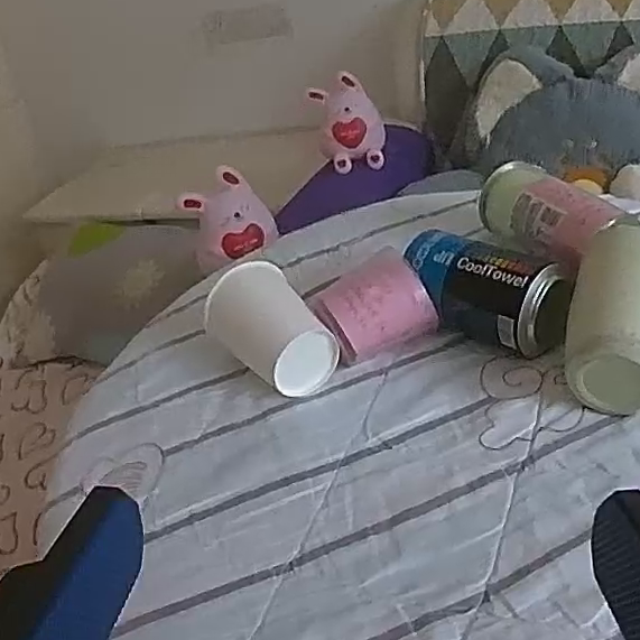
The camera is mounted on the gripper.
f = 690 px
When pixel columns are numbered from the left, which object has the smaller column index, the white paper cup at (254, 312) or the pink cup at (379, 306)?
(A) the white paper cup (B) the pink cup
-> A
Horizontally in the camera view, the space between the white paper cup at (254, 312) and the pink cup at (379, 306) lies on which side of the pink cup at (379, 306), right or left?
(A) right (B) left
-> B
